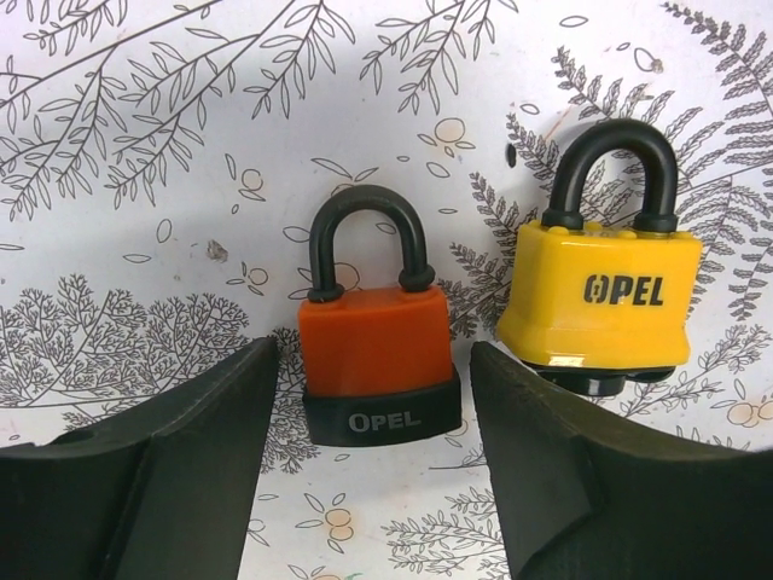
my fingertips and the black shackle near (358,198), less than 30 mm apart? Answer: No
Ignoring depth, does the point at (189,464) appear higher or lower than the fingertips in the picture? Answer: Lower
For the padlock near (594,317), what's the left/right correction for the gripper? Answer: 5.7 cm to the right
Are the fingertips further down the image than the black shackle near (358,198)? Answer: Yes
